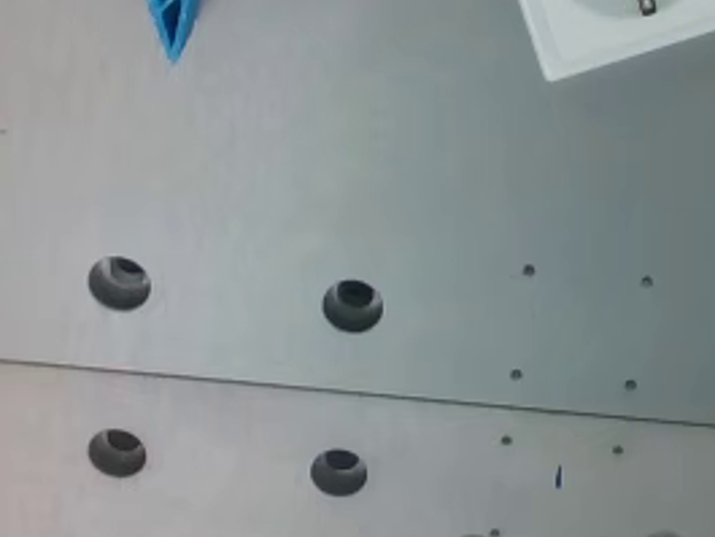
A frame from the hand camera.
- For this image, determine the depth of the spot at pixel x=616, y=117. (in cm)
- 46.6cm
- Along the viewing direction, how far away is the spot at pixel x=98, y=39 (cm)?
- 47.3cm
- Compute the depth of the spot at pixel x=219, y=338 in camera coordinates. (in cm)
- 51.1cm
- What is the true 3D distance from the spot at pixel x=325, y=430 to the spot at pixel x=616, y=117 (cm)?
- 13.9cm
